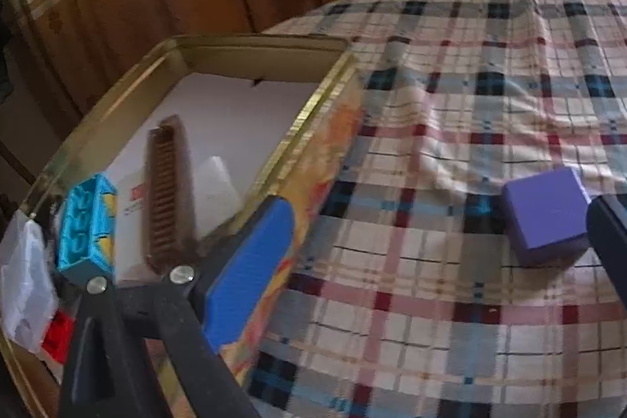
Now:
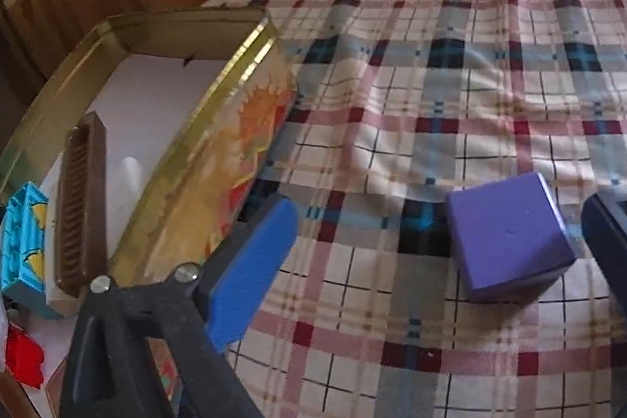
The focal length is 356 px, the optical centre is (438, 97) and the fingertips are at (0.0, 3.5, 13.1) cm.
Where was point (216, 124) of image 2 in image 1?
[315, 129]
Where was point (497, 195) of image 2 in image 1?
[541, 183]
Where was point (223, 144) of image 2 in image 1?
[316, 147]
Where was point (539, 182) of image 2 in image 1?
[571, 174]
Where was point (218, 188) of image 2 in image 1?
[310, 183]
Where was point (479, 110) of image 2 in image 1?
[519, 127]
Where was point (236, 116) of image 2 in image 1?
[327, 125]
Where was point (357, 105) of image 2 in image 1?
[420, 123]
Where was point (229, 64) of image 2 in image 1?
[326, 81]
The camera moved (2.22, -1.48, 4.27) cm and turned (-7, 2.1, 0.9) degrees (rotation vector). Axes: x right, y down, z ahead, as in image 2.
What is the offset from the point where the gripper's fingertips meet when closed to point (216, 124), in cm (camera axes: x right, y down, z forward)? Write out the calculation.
In image 1: (315, 129)
Lens distortion: too large to triangulate
Depth by eye ≈ 12.0 cm
Right of the camera ≈ -8.7 cm
Down from the camera ≈ 1.1 cm
Offset = (right, down, depth) - fingertips = (-8.7, 1.1, 12.0) - (0.0, 3.5, 13.1) = (-8.7, -2.4, -1.1) cm
Would closing now pinch that exact spot? no
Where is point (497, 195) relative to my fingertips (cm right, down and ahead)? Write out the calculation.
In image 1: (541, 183)
Lens distortion: small
Corrected for the turn = (541, 183) rotated by (7, -2.1, -0.9) degrees = (526, 136)
Disparity in y = 136 - 195 = -59 px
Pixels from centre = 136 - 97 = 39 px
Depth = (focal length * move down - pixels from centre * move ahead) / disparity = (356 * (-1.48) - 39 * 4.27) / (-59) = (-526.88 - 166.53) / (-59) = -693.41 / (-59) = 11.8 cm
Right of the camera ≈ 2.0 cm
Down from the camera ≈ 3.4 cm
Offset = (right, down, depth) - fingertips = (2.0, 3.4, 11.8) - (0.0, 3.5, 13.1) = (2.0, -0.1, -1.3) cm
Would closing now pinch that exact spot? maybe
